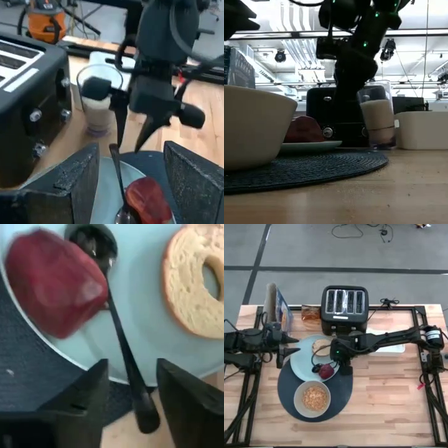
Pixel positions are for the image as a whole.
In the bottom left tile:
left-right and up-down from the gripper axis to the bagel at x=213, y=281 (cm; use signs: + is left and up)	[-7.7, 3.6]
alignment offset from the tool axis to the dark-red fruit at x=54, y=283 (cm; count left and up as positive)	[5.0, 4.1]
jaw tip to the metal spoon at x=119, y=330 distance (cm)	6.9
